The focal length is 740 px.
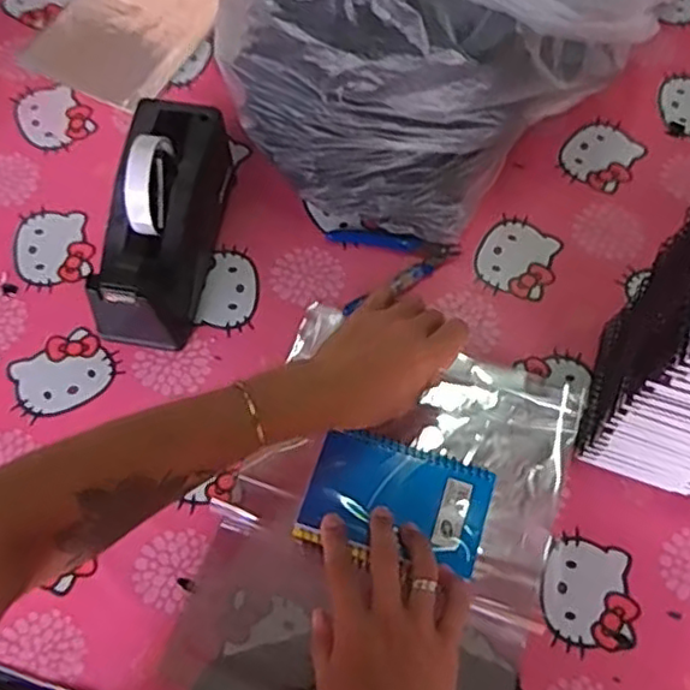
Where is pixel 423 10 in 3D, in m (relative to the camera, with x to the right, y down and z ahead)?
(0.061, -0.261, 0.573)

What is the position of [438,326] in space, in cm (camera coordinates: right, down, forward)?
(7.1, -1.4, 56.2)

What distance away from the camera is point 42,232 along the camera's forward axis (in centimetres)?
71.9

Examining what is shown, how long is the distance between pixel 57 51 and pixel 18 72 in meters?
0.049

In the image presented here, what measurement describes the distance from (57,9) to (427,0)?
19.68 inches

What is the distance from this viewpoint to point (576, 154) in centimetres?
75.6

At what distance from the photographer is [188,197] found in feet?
2.087

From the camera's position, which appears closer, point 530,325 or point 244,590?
point 244,590

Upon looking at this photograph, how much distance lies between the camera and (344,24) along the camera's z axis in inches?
23.59

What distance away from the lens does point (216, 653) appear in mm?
562

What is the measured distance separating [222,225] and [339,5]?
0.231 m

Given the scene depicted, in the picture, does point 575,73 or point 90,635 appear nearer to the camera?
point 90,635

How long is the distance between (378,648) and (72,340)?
386 millimetres

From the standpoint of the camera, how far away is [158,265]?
0.608m

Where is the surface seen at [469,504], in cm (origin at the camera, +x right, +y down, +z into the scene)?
(9.2, 11.8, 54.5)

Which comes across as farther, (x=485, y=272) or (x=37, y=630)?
(x=485, y=272)

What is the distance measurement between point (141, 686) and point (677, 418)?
43.6 centimetres

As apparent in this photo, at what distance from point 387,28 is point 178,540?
17.56 inches

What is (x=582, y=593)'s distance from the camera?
57.9 centimetres

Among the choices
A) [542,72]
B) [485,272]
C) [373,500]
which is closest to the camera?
[373,500]

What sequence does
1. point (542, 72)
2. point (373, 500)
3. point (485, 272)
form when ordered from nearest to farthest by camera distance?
point (373, 500), point (542, 72), point (485, 272)

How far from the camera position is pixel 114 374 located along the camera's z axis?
656 millimetres

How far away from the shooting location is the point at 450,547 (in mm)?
537
